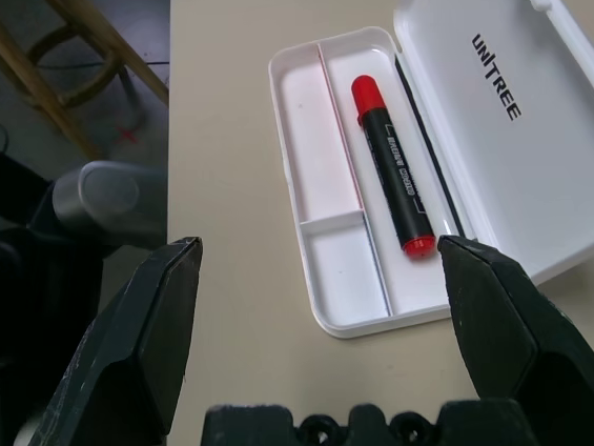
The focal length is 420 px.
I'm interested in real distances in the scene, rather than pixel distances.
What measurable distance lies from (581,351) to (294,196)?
186mm

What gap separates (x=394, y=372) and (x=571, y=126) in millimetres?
130

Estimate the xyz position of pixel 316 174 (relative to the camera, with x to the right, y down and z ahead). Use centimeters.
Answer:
(1.2, -3.0, 25.3)

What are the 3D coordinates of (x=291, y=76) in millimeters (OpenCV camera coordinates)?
(-4, -104, 294)

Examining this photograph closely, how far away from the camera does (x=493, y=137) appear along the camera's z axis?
0.202 metres

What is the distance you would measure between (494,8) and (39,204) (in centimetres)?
42.6

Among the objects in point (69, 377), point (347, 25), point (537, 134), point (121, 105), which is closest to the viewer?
point (69, 377)

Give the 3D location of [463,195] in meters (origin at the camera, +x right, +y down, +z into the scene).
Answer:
(0.087, -0.015, 0.220)

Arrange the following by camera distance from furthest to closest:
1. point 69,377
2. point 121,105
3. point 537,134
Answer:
1. point 121,105
2. point 537,134
3. point 69,377

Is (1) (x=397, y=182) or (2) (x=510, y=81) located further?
(1) (x=397, y=182)

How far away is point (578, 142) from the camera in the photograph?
0.156 m

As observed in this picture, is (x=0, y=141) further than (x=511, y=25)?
Yes

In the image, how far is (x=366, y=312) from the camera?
0.694 feet

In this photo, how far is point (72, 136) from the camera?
113.8 cm

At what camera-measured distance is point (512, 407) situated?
62 mm

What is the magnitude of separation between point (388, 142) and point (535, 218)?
0.304 feet

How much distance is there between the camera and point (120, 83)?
1.410 metres

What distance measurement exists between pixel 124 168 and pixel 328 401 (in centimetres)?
35.5

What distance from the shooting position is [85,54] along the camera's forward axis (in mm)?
1473

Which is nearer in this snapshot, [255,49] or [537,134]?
[537,134]

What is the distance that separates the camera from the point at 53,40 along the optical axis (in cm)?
121.5

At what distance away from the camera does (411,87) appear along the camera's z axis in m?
0.256

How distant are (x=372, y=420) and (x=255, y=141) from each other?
0.235m
